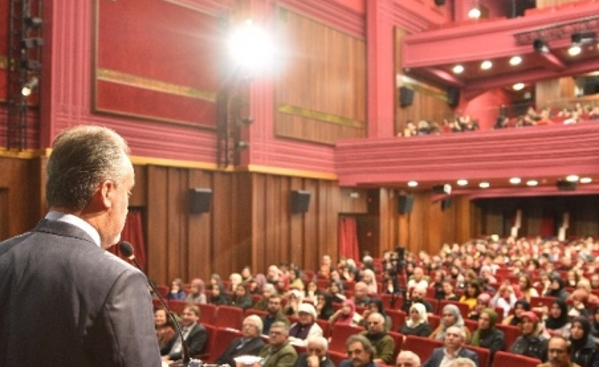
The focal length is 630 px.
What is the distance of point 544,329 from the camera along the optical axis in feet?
19.3

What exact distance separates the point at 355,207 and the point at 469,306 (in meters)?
7.71

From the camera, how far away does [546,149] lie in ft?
40.3

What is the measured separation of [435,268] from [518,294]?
3.06 meters

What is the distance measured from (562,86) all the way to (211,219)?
13573mm

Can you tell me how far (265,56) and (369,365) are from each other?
9.21 metres

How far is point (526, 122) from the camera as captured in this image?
13.7 meters

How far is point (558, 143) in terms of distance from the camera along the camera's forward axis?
12.2 m

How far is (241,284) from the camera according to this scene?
9.41 meters

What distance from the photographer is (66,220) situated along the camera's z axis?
45.6 inches

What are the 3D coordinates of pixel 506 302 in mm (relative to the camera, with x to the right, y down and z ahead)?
(2604, 1500, 7846)

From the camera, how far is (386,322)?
6615 millimetres

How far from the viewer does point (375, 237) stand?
610 inches

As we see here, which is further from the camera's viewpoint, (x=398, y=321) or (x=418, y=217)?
(x=418, y=217)

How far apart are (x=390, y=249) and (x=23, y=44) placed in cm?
975

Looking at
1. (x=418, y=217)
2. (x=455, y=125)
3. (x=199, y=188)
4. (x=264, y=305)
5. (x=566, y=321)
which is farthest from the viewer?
(x=418, y=217)

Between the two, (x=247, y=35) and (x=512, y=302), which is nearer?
(x=512, y=302)

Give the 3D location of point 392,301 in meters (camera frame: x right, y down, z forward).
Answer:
(1.24, 1.57, 8.28)

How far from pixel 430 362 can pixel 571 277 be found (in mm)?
4894

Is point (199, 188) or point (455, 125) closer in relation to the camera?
point (199, 188)

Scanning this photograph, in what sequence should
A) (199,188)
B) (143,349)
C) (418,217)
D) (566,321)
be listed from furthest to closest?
(418,217) → (199,188) → (566,321) → (143,349)

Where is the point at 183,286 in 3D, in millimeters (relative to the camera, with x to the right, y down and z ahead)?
(-1888, 1684, 10119)

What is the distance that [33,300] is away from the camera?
106 centimetres
